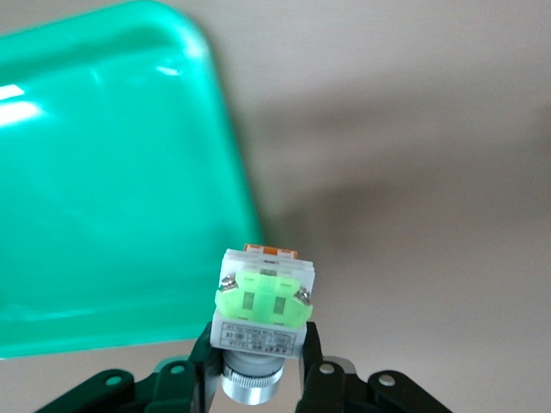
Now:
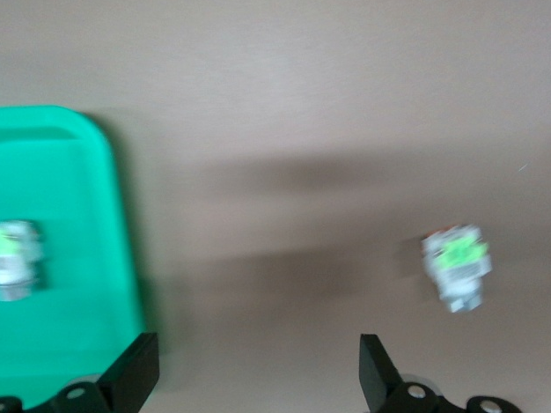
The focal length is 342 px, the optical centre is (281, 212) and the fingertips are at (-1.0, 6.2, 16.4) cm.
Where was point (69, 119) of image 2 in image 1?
[160, 16]
